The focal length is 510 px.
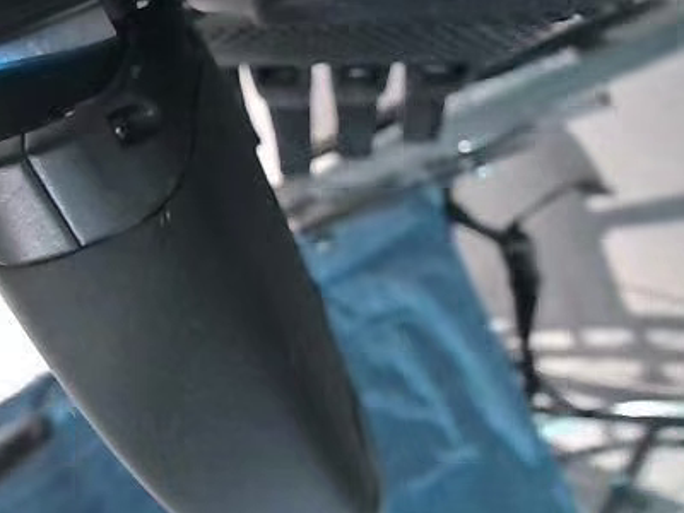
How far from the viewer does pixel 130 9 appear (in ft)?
0.21

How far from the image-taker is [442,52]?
0.258ft

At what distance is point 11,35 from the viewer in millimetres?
60

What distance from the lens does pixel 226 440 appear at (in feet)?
0.29

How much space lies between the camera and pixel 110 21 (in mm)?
60

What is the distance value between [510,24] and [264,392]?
0.07 meters

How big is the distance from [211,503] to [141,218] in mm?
59

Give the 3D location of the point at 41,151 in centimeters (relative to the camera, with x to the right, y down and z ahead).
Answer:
(-3.6, -1.3, 5.8)

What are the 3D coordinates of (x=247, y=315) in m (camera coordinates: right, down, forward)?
(-0.015, 0.009, 0.078)

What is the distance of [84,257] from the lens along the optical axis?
0.07m

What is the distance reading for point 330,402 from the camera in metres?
0.10

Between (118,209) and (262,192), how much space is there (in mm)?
23

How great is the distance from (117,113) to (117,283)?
0.078 ft

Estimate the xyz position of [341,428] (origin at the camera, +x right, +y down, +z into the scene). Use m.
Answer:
(0.000, 0.032, 0.098)

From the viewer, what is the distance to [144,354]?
0.251 ft

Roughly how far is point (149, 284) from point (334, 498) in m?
0.06

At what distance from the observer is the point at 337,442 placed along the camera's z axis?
3.83 inches
